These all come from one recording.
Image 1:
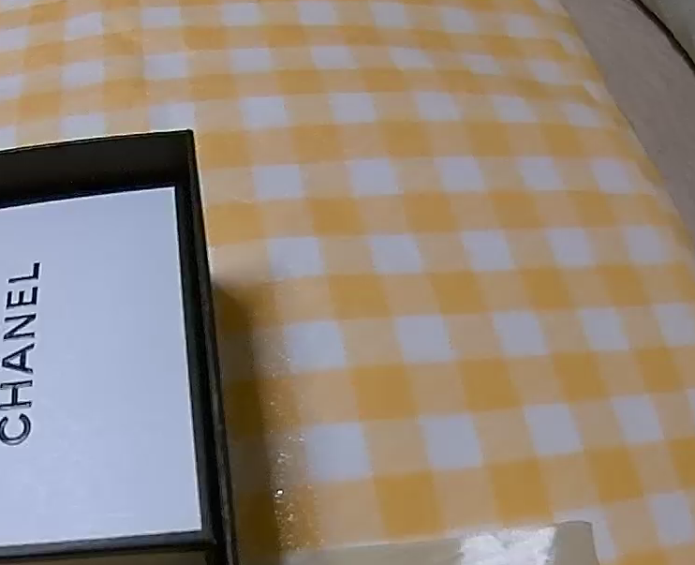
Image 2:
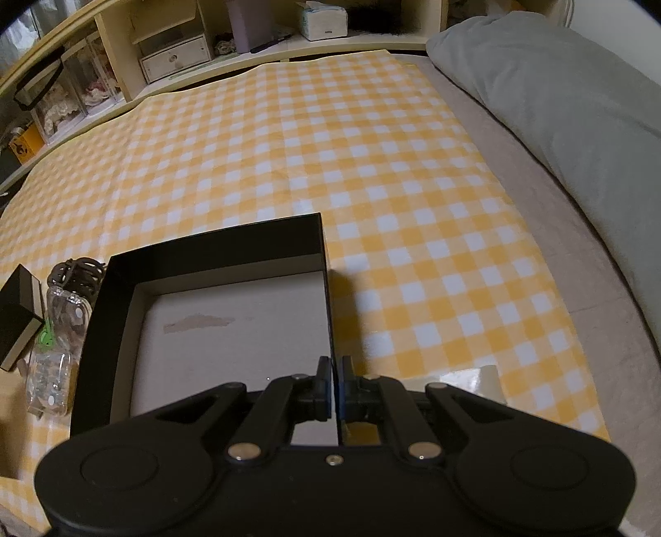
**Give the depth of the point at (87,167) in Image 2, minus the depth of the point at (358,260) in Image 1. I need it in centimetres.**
13.5

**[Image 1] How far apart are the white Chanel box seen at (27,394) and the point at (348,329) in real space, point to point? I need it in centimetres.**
11.7

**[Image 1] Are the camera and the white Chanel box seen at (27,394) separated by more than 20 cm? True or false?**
false

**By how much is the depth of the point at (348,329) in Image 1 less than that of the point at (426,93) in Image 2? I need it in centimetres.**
16.6

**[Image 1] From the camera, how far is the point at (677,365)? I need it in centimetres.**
26.1

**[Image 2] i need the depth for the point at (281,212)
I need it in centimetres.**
30.7

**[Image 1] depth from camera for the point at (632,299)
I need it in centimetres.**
27.6

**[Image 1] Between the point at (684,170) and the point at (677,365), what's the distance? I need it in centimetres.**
13.3

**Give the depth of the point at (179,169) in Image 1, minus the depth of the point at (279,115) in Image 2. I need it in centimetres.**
-18.6

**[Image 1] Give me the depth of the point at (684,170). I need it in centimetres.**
34.2

